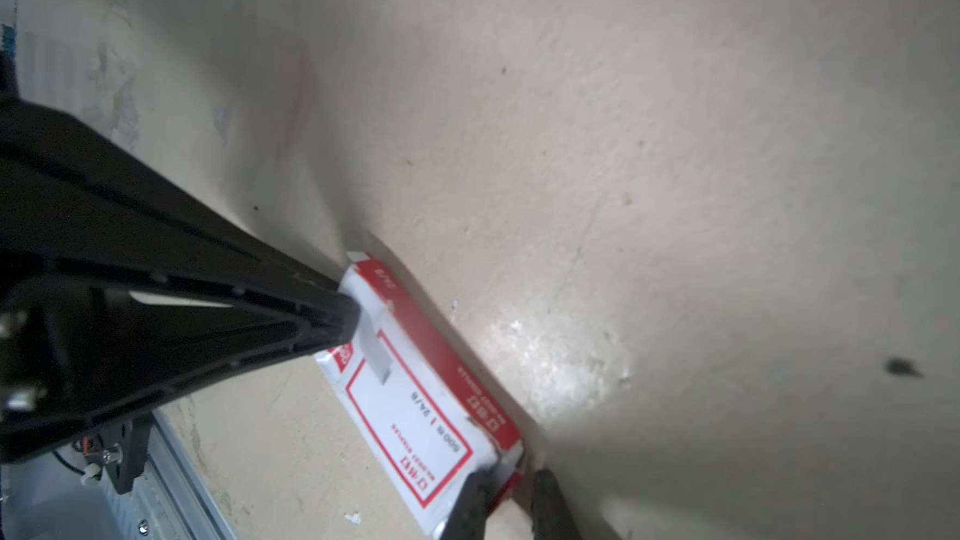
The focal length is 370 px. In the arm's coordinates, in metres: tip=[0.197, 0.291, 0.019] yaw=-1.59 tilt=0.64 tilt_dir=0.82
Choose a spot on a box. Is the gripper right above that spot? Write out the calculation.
Box: pixel (436, 427)
Where the gripper would land: (514, 490)
Gap right in the image ~ -0.023 m
Gap up in the image ~ 0.014 m
Image right, in the arm's axes = (cos(yaw), sin(yaw)) = (cos(-1.59), sin(-1.59)) = (-0.019, -1.000)
Image up, in the arm's axes = (-sin(yaw), cos(yaw)) = (1.000, -0.019)
Move = gap right * image right + gap up * image up = -0.023 * (-0.019, -1.000) + 0.014 * (1.000, -0.019) = (0.014, 0.023) m
Target = tip + move = (0.197, 0.291) + (0.014, 0.023) = (0.211, 0.314) m
Length of the move = sqrt(0.014**2 + 0.023**2) = 0.027 m
Lined up (within 0.02 m)? 0.027 >= 0.02, so no
